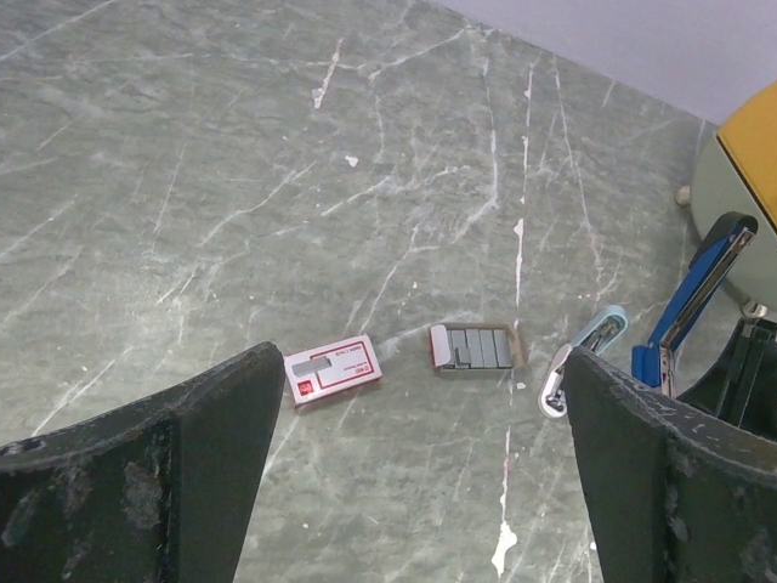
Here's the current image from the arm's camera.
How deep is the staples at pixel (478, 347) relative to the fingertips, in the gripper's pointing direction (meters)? 0.173 meters or so.
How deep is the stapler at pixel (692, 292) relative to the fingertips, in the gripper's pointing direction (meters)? 0.226 meters or so.
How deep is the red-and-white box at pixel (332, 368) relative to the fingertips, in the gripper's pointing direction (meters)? 0.125 meters or so.
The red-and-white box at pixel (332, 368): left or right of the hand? The red-and-white box at pixel (332, 368)? left.
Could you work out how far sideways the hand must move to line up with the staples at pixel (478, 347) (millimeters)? Roughly 36 millimeters right for the staples at pixel (478, 347).
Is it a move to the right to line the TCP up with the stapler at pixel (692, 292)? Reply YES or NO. YES
